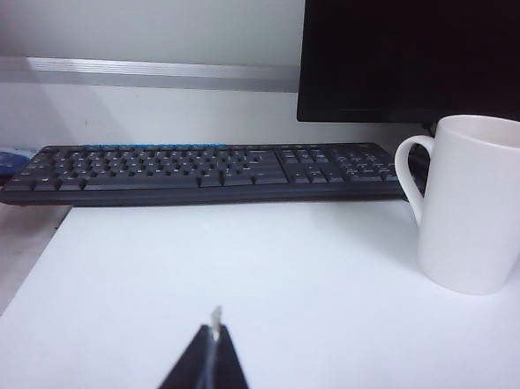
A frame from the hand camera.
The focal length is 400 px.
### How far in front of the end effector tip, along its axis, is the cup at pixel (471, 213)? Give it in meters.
0.175 m

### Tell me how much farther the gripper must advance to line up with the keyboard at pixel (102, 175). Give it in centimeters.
30.0 cm

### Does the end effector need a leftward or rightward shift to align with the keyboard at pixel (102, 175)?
left

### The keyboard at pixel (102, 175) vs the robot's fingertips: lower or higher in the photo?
higher

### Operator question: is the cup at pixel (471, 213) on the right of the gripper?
yes

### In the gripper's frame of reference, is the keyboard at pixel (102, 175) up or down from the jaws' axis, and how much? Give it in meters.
down: 0.119 m

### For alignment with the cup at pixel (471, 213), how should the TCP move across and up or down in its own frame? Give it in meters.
right: 0.161 m; down: 0.081 m

